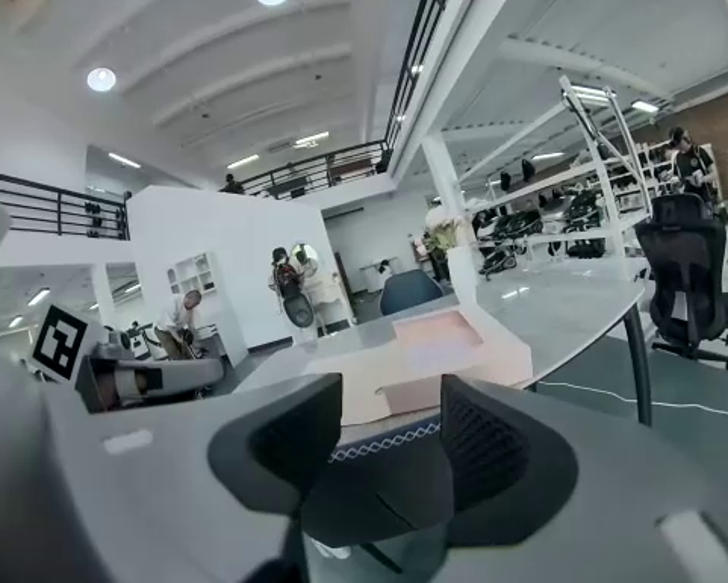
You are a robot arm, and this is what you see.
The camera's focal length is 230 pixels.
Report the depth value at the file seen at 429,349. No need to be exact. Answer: I'd estimate 53 centimetres.
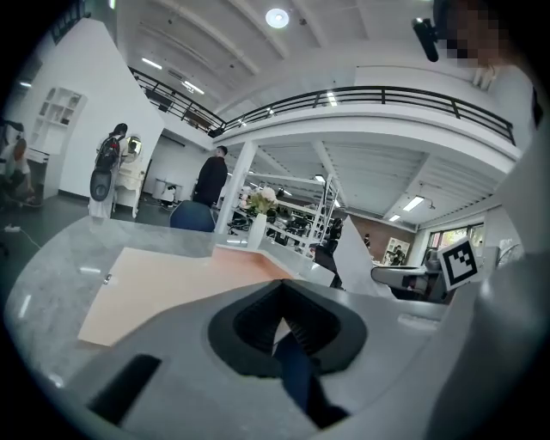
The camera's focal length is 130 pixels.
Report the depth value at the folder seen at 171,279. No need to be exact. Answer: I'd estimate 25 centimetres.
